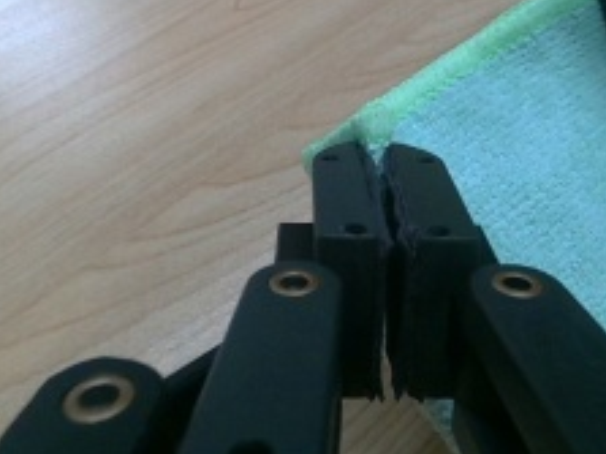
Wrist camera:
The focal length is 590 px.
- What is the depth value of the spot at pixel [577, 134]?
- 4.7 inches
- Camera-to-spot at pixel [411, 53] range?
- 7.4 inches
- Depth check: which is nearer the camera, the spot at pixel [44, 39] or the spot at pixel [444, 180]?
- the spot at pixel [444, 180]
